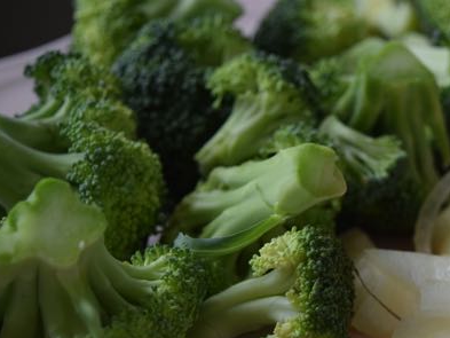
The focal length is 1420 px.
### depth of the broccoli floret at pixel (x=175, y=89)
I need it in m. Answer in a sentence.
The broccoli floret at pixel (x=175, y=89) lies at roughly 0.426 meters from the camera.

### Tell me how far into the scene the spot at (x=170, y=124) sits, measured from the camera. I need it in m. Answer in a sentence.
From the viewpoint of this photo, the spot at (x=170, y=124) is 0.425 meters away.

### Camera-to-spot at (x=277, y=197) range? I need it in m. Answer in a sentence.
From the viewpoint of this photo, the spot at (x=277, y=197) is 0.373 meters away.

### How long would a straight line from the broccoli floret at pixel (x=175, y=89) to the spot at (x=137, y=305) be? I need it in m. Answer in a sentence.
The 3D distance between the broccoli floret at pixel (x=175, y=89) and the spot at (x=137, y=305) comes to 0.099 meters.

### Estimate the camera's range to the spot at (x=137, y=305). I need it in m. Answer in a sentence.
The spot at (x=137, y=305) appears at a camera distance of 0.349 meters.

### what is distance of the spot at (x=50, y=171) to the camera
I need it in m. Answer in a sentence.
Judging by eye, the spot at (x=50, y=171) is 0.371 meters from the camera.

